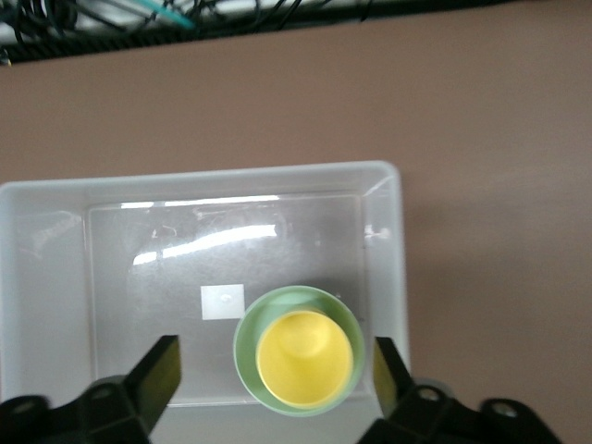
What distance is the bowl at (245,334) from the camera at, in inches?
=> 12.8
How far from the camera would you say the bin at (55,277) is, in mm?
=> 338
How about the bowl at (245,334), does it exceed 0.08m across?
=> Yep
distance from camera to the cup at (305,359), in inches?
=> 12.7
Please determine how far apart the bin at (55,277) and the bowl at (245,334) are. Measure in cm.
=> 19.0
